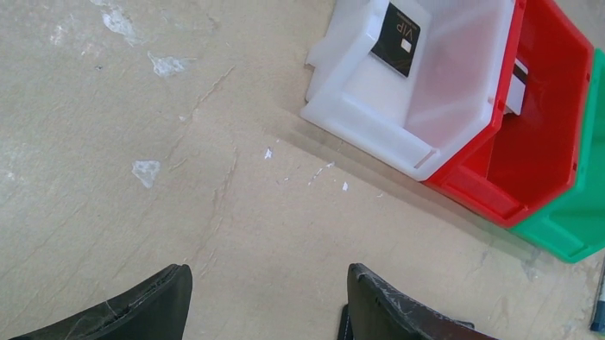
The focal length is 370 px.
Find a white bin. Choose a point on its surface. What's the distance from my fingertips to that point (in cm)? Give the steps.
Where the fingertips would meet: pixel (267, 273), depth ≈ 14.8 cm
White bin: pixel (409, 118), depth ≈ 32.8 cm
Ahead = object depth - fingertip depth = 32.8 - 14.8 = 18.0 cm
Right of the fingertips ≈ 11.6 cm
Down from the fingertips ≈ -10.6 cm
Straight-line distance = √(ahead² + right² + down²) = √(18.0² + 11.6² + (-10.6)²) = 23.9 cm
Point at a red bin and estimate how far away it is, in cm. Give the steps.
Pixel: (511, 170)
Edges: (482, 215), (578, 30)
Apparent size = √((578 - 482)² + (215 - 30)²) = 208 px
Actual size ≈ 18.8 cm
Distance = focal length · actual size / apparent size = 370 · 18.8 / 208 = 33.4 cm
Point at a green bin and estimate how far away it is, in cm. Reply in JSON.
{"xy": [587, 219], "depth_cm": 39.6}
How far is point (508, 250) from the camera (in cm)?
40.0
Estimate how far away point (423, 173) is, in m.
0.292
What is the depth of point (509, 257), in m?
0.399
